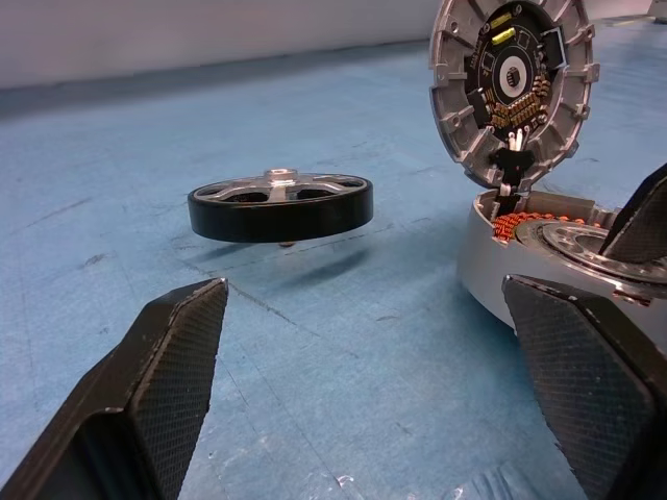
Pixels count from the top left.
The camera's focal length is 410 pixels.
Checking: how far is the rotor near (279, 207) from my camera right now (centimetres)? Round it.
16 centimetres

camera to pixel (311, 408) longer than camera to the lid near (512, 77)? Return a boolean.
false

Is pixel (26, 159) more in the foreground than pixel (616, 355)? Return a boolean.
false

